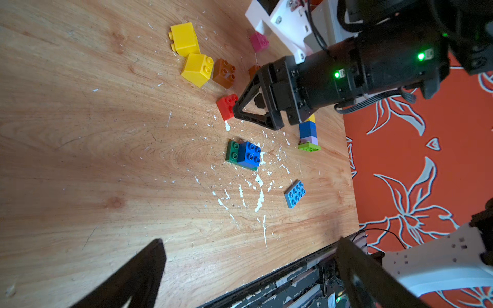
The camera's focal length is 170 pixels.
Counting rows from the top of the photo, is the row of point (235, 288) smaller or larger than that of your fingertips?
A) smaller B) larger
B

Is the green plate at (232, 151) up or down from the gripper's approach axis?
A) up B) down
B

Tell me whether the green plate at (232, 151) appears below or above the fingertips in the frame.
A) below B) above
B

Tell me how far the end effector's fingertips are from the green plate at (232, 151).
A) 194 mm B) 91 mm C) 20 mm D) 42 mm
A

